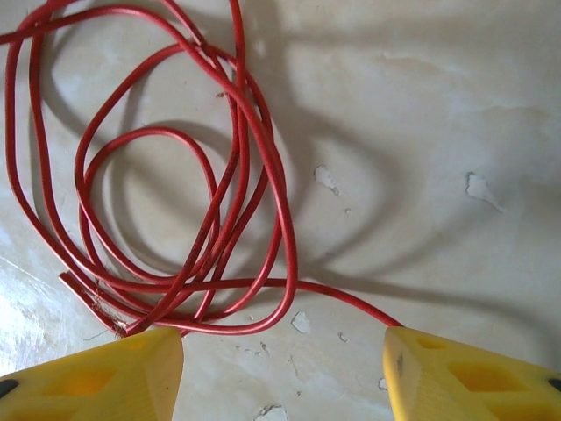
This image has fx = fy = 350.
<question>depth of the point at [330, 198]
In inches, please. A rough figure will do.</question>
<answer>5 inches</answer>
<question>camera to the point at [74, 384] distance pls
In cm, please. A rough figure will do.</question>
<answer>7 centimeters</answer>
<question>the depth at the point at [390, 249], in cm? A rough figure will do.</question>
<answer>12 centimeters</answer>
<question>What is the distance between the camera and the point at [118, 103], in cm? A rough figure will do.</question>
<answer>14 centimeters</answer>
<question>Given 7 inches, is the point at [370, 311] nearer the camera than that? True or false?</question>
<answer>true</answer>
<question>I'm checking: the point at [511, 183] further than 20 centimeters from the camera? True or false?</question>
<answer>false</answer>
